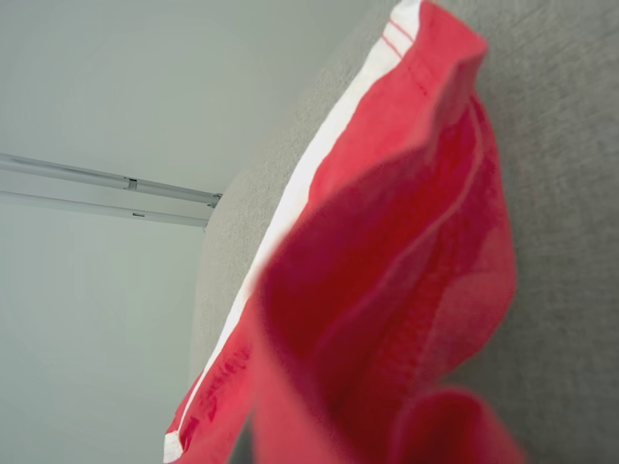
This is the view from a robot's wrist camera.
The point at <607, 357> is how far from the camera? 65 millimeters
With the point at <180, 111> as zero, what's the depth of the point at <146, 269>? 322 millimeters
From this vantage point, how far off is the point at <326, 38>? 534 millimeters
